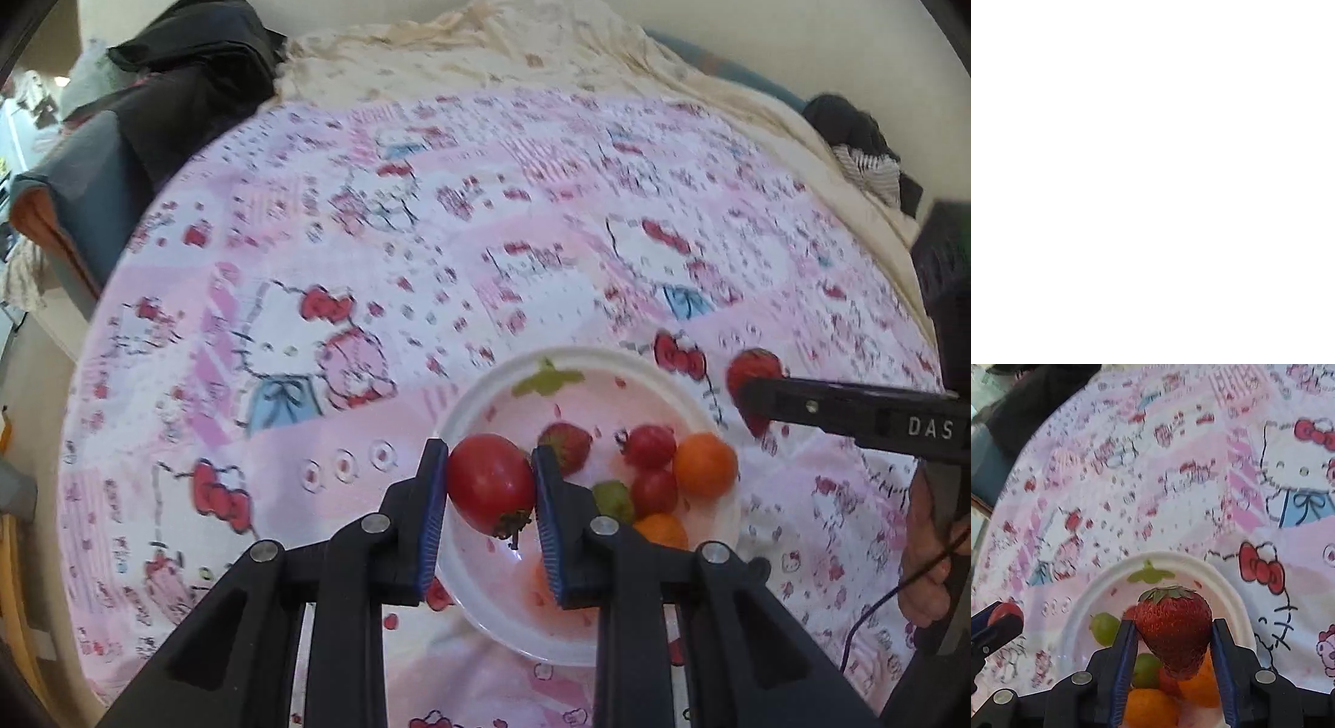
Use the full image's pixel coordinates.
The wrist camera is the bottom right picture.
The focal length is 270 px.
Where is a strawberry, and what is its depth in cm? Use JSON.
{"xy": [1174, 631], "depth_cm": 11.1}
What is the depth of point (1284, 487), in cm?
21.9
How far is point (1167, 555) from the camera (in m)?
0.24
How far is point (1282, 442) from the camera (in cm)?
24.0
